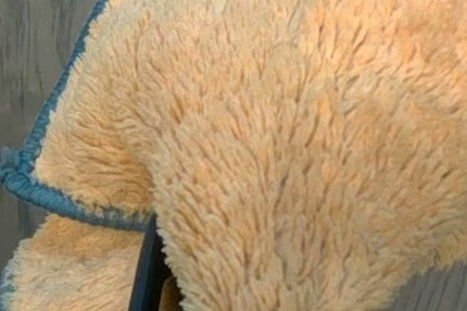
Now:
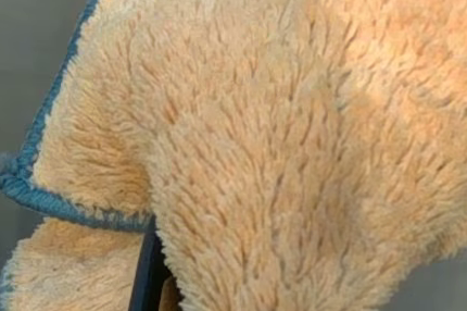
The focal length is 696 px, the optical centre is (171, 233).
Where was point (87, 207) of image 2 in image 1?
moved
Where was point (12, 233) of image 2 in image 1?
hidden
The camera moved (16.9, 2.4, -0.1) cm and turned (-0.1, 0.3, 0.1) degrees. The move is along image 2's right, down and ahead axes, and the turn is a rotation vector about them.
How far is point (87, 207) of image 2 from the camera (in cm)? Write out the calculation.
Same point in image 1: it moved, so can't triangulate
Estimated depth ≈ 13.4 cm
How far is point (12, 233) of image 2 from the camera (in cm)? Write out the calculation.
Same point in image 1: hidden, so can't triangulate
Estimated depth ≈ 45.3 cm
